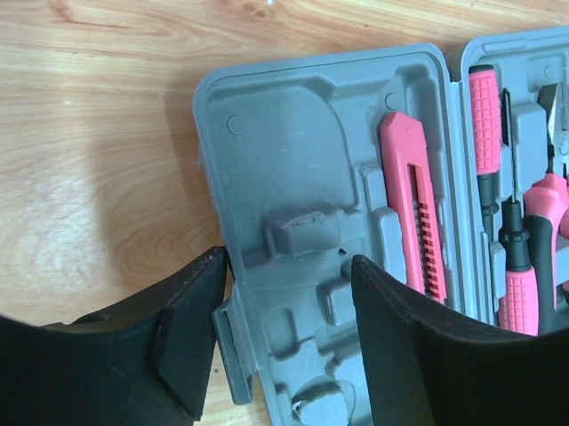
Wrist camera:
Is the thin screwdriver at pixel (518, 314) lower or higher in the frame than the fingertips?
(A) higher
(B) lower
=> (B) lower
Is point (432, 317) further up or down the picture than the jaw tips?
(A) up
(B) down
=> (B) down
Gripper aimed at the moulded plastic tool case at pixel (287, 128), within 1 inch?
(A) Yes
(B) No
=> (B) No
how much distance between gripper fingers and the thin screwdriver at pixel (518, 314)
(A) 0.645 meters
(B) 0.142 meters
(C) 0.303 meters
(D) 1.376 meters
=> (B) 0.142 meters
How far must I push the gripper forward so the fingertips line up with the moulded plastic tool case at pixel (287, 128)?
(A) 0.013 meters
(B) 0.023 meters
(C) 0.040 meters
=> (C) 0.040 meters
